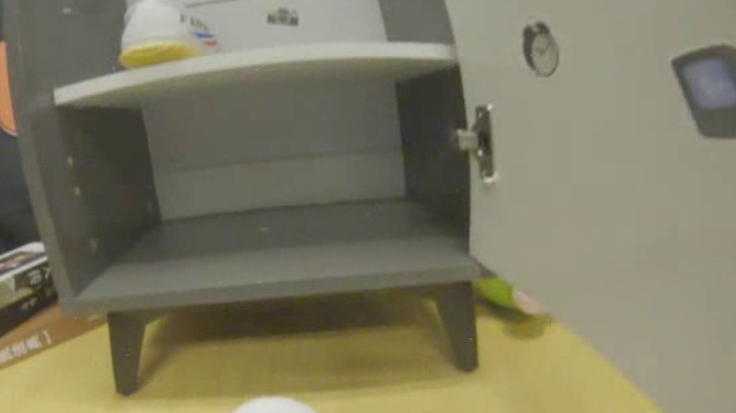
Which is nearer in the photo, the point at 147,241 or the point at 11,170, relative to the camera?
the point at 147,241

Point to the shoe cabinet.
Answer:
(242, 88)

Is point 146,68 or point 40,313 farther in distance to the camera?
point 40,313

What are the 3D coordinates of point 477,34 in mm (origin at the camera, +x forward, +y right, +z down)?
(290, 91, -151)

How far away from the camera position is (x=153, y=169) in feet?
1.657

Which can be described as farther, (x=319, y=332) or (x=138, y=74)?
(x=319, y=332)

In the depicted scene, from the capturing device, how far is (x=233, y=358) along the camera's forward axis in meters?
0.385

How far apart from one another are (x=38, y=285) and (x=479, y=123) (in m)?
0.531

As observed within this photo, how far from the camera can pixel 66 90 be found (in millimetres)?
277

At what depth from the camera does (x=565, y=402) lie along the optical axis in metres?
0.308

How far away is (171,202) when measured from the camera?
51.7cm

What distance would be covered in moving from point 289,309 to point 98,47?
41.6cm

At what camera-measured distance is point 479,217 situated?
325 millimetres

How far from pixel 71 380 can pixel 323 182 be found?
16.02 inches

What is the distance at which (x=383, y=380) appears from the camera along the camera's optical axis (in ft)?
1.147

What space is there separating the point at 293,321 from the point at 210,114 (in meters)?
0.311

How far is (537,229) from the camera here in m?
0.258

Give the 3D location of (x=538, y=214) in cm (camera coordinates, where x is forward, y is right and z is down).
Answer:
(25.6, 10.8, -0.1)
